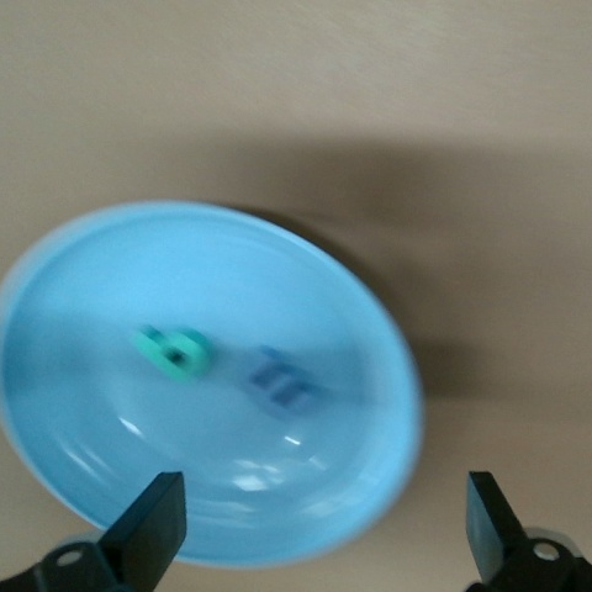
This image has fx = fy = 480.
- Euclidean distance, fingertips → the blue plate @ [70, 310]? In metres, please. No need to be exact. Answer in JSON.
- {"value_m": 0.15}
